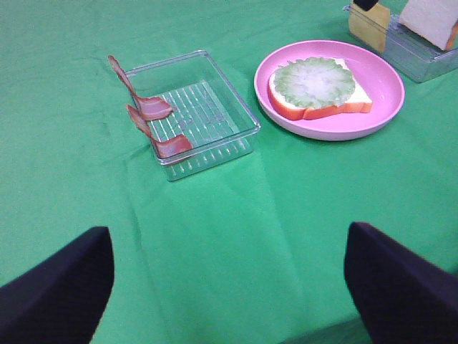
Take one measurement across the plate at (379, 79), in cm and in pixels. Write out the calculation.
Real size: about 20.7 cm
Edges: (255, 90), (403, 90)
Apparent size = 403 - 255 = 148 px
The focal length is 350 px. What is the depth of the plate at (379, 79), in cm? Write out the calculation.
Distance from the camera = focal length * real size / apparent size = 350 * 20.7 / 148 = 49.0 cm
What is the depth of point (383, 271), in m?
0.096
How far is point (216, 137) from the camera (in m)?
0.490
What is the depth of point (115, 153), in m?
0.479
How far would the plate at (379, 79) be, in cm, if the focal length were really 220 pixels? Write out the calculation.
Distance from the camera = focal length * real size / apparent size = 220 * 20.7 / 148 = 30.8 cm
